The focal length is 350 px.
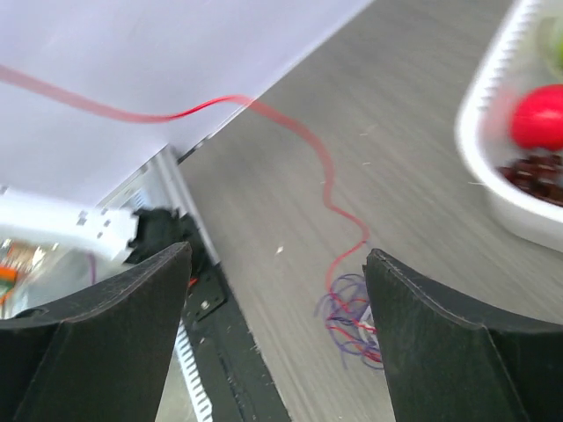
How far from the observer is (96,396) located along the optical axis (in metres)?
0.077

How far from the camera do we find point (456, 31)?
0.556 m

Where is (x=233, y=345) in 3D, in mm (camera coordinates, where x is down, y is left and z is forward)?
(198, 72, 502)

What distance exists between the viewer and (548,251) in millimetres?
379

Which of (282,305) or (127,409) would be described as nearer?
(127,409)

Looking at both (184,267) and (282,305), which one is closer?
(184,267)

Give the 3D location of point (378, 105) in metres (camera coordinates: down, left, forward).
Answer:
(-0.172, -0.157, 0.563)

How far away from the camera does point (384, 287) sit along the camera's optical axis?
0.120 metres

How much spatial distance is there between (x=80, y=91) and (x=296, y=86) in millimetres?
396

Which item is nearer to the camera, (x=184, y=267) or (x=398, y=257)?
(x=184, y=267)

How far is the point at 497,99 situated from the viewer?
35.2cm

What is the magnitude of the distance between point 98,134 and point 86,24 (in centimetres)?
21.0

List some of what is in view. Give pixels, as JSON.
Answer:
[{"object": "red cable", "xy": [350, 250]}]

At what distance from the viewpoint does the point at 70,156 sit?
0.693 metres

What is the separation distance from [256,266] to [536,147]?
395mm

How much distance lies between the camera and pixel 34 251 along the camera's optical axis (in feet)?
2.756

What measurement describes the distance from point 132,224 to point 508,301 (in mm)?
472

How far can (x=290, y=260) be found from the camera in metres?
0.519
